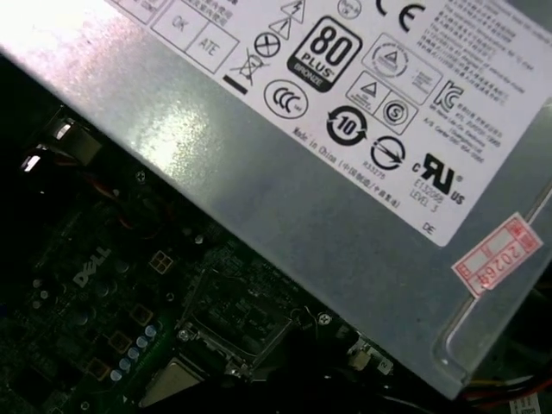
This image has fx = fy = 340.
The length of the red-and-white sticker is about 0.015 m.
